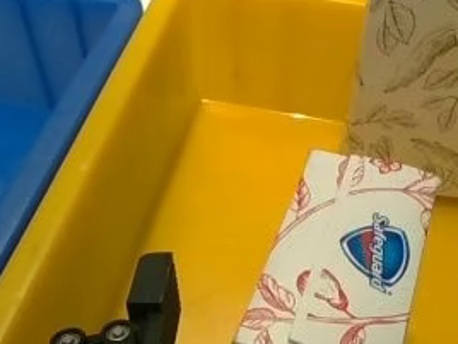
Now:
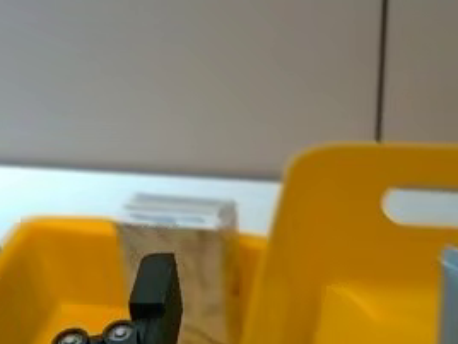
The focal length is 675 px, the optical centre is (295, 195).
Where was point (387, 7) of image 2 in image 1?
out of view
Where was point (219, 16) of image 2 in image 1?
out of view
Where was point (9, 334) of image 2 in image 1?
[159, 142]
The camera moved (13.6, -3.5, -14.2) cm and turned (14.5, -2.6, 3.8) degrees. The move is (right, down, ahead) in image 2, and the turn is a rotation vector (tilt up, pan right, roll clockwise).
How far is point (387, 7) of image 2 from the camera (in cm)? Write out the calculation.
Same point in image 1: out of view, so can't triangulate
Depth by eye ~ 50.4 cm
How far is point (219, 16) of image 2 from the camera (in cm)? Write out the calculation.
Same point in image 1: out of view, so can't triangulate
Depth by eye ~ 52.3 cm
